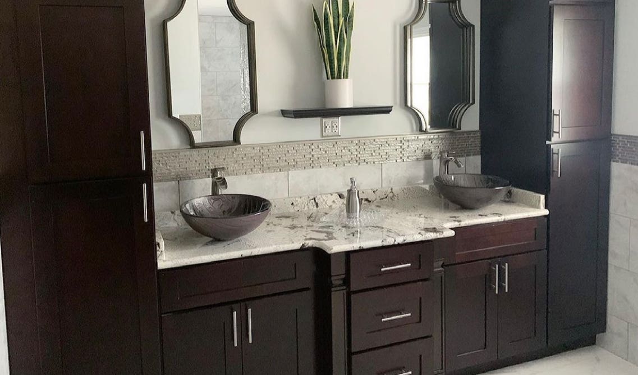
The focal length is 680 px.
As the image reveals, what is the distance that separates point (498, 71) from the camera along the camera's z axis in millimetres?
3541

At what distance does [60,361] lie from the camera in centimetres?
240

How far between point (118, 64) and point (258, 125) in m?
0.99

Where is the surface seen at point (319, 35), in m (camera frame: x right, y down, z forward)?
(0.00, -0.73, 3.24)

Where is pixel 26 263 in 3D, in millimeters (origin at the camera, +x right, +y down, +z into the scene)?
(-995, 260, 2305)

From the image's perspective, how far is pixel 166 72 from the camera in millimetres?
3004

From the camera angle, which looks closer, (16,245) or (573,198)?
(16,245)

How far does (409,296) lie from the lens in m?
2.90

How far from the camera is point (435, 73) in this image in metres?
3.58

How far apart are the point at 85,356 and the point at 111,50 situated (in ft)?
3.58

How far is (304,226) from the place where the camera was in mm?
3029

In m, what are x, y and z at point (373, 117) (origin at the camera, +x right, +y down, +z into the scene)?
(0.28, -0.36, 3.49)

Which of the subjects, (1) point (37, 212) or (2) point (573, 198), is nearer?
(1) point (37, 212)

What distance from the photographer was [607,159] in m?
3.45

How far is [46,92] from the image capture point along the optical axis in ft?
7.39

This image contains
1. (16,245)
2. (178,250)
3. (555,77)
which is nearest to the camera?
(16,245)

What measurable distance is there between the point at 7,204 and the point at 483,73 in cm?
247

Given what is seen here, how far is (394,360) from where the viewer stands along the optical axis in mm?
2904

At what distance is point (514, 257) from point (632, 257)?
639 millimetres

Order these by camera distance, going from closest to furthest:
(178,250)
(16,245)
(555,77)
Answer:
1. (16,245)
2. (178,250)
3. (555,77)

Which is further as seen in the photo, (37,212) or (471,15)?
(471,15)

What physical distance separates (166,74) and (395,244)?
1254mm

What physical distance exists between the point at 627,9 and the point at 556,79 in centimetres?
51
